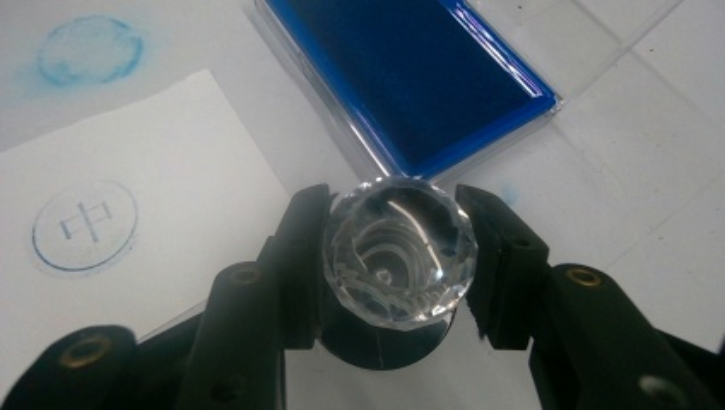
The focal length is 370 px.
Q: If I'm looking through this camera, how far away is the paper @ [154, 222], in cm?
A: 15.1 centimetres
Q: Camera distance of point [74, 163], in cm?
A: 15.9 centimetres
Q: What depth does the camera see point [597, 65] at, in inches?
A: 7.6 inches
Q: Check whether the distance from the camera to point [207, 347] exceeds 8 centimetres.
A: no
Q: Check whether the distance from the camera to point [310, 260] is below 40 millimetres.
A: no
